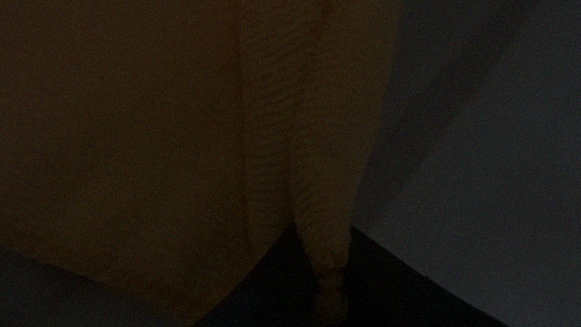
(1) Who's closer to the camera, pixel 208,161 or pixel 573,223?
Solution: pixel 208,161
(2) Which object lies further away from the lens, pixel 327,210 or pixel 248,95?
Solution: pixel 248,95
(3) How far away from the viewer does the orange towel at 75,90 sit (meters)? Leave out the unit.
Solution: 0.101
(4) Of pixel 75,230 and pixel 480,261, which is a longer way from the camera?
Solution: pixel 480,261
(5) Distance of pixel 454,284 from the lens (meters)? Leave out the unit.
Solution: 0.142
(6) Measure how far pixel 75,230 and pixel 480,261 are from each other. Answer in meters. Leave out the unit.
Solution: 0.119
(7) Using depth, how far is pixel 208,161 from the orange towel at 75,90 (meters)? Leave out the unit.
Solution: 0.034
